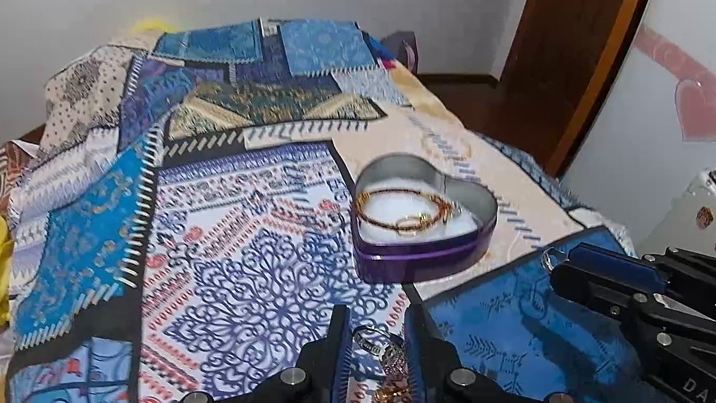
width (the purple heart-shaped tin at (427,258))	9 cm
3D dist the wooden door at (579,26) to the patchwork bedspread at (221,263)	201 cm
the wooden door at (579,26)/the purple heart-shaped tin at (427,258) farther from lens	The wooden door
